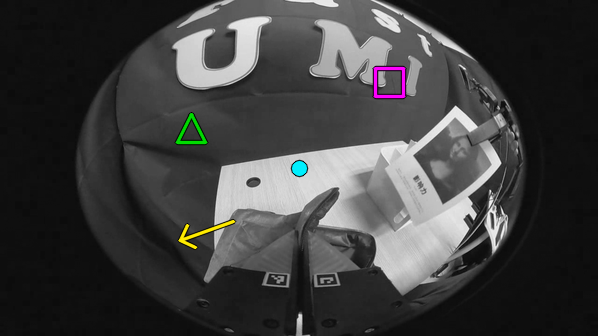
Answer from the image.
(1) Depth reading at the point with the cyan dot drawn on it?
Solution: 63.0 cm.
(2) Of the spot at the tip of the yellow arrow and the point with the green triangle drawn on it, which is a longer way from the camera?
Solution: The spot at the tip of the yellow arrow.
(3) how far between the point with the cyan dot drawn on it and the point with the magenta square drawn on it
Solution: 63.8 cm.
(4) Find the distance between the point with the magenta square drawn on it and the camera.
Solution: 47.5 cm.
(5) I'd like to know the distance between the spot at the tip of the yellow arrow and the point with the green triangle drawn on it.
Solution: 68.9 cm.
